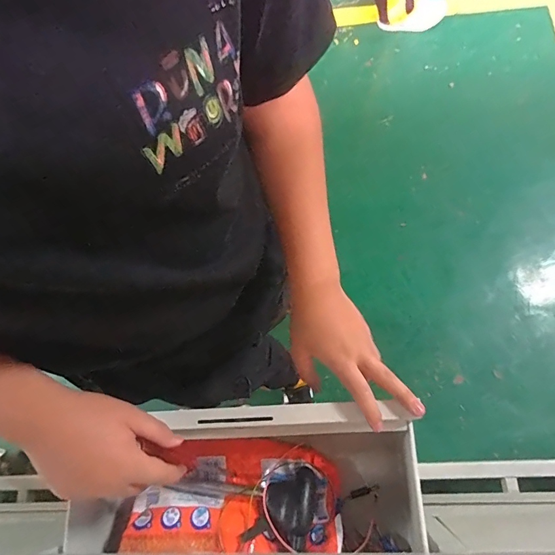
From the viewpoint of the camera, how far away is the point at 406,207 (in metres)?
1.48

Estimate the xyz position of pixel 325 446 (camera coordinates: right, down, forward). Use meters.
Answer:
(0.064, 0.224, 0.509)

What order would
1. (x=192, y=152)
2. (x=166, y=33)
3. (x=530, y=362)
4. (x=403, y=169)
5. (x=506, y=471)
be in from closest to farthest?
(x=166, y=33) → (x=192, y=152) → (x=506, y=471) → (x=530, y=362) → (x=403, y=169)

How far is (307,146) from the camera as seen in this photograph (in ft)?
1.37

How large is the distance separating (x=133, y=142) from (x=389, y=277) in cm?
126.3

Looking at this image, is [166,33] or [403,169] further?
[403,169]

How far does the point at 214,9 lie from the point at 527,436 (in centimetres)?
137.3

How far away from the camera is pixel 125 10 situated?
0.20 m

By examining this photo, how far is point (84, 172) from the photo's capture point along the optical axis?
0.761ft

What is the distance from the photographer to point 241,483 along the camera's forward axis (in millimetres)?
500

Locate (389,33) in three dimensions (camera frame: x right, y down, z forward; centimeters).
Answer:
(52.7, -114.0, 187.1)

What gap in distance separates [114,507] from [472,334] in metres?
1.20

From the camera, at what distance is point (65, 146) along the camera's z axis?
217mm

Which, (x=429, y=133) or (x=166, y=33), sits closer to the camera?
(x=166, y=33)

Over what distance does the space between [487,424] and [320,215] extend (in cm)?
111.3

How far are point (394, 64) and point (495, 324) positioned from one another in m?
1.24

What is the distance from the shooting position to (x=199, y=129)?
0.26m

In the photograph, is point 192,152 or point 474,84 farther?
point 474,84

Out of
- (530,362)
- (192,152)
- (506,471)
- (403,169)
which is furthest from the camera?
(403,169)

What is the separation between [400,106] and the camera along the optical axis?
5.450 ft

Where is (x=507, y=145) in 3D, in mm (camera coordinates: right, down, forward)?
(870, -495, 1468)

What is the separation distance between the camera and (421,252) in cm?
141.0

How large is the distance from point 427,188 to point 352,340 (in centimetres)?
126.8
